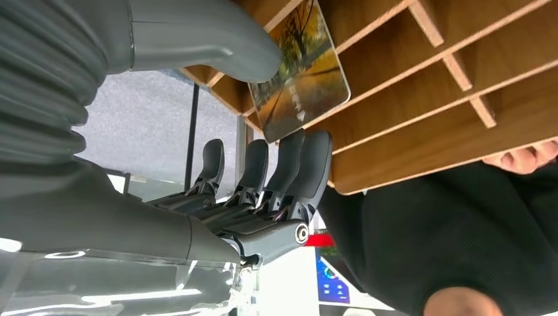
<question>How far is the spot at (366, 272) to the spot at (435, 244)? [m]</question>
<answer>about 0.163 meters</answer>
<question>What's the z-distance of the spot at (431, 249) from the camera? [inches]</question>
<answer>about 21.5 inches</answer>
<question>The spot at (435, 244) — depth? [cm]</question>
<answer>about 54.3 centimeters</answer>
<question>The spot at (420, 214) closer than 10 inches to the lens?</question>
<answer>nope</answer>
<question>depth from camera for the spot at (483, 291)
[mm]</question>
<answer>about 496 millimeters</answer>
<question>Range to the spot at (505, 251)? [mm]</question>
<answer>about 499 millimeters</answer>
